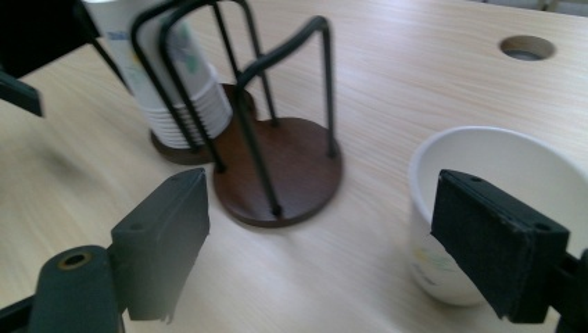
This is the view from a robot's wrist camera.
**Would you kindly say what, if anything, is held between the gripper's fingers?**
Nothing appears to be held

**Give me the range from the camera to point (326, 272). In centimetres, please. Round it. Spell it out.**
nineteen centimetres

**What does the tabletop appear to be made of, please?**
Light-coloured wood, or a wood-look surface

**what is distance of point (379, 185) to the camera
In centimetres, please. Round it. Spell it out.**
twenty-three centimetres

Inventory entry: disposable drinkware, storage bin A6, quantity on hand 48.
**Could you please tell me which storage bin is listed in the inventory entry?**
The entry lists storage bin A6.

**How far does the camera sit from the cup at (523, 167)? In centimetres, please. Round it. Spell it out.**
fourteen centimetres

**how far is the cup at (523, 167) from point (379, 185) in real life
In centimetres, please. Round it. Spell it out.**
ten centimetres

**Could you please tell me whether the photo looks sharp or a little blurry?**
The photo looks a little blurry overall.

